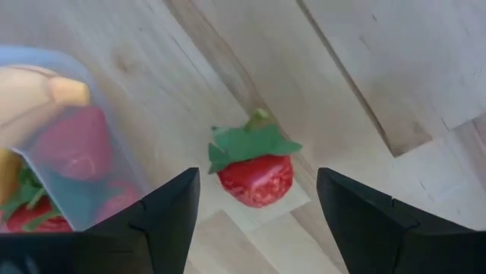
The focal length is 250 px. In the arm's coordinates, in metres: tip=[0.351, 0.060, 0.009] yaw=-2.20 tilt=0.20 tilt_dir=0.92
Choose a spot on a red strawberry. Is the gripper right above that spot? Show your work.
Red strawberry: pixel (254, 181)
Going straight down, the gripper lands at: (266, 178)
Gap right in the image ≈ -0.004 m
Gap up in the image ≈ 0.005 m
Image right, in the arm's axes = (cos(yaw), sin(yaw)) = (cos(-2.20), sin(-2.20)) = (-0.589, -0.808)
Image up, in the arm's axes = (-sin(yaw), cos(yaw)) = (0.808, -0.589)
Move = gap right × image right + gap up × image up = -0.004 × (-0.589, -0.808) + 0.005 × (0.808, -0.589) = (0.006, 0.000) m
Goal = tip + move = (0.351, 0.060) + (0.006, 0.000) = (0.357, 0.060) m
Length of the move = √(0.006² + 0.000²) = 0.006 m
Lined up (within 0.02 m)? 0.006 < 0.02, so yes
